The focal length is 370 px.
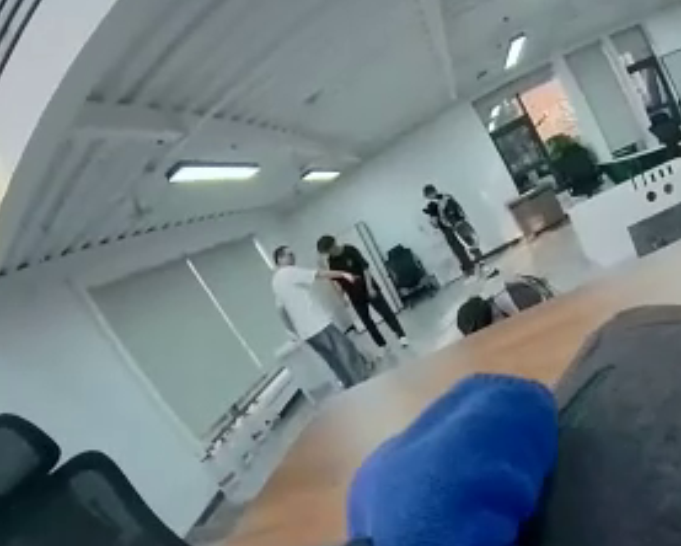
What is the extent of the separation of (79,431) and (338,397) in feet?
10.45

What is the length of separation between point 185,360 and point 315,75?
10.684ft

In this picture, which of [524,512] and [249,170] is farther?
[249,170]

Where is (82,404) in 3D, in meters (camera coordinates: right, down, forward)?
(-2.368, 1.056, 2.953)

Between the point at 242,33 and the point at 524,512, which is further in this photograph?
the point at 242,33

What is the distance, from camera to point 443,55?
3824mm

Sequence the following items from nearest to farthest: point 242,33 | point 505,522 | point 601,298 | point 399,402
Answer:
point 505,522, point 601,298, point 399,402, point 242,33

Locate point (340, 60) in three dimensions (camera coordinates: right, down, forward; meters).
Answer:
(-0.043, -1.926, 3.300)

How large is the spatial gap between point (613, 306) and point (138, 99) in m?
2.87

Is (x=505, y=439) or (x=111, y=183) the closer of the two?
(x=505, y=439)

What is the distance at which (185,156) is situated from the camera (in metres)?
3.41

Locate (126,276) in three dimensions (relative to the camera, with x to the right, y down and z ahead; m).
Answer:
(-2.400, -0.033, 4.049)

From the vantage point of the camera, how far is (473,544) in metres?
0.07

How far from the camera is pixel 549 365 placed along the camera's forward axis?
1.415 feet

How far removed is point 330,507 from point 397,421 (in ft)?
0.58

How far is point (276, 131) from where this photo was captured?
413.1 cm

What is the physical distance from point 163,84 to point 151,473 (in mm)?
3193

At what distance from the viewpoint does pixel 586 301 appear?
53.3cm

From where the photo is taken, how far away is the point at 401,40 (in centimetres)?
338.8

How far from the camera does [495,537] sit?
2.88 inches

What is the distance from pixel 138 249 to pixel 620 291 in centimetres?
481.9

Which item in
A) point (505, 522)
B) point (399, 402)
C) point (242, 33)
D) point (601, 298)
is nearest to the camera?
point (505, 522)

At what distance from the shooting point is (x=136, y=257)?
4.28 metres
